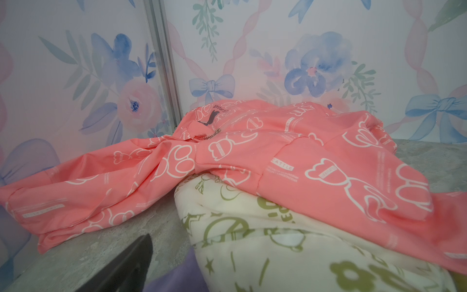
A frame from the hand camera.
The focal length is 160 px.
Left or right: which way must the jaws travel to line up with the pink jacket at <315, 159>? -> Right
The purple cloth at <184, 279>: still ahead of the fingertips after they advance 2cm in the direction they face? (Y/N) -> Y
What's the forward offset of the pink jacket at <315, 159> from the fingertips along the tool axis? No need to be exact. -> 7cm
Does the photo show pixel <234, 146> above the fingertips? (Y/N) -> Y
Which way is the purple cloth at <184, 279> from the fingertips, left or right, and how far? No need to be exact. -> 4cm to the left
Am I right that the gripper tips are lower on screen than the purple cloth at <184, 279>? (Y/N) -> N
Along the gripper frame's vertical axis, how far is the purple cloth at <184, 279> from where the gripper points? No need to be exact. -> 9cm down
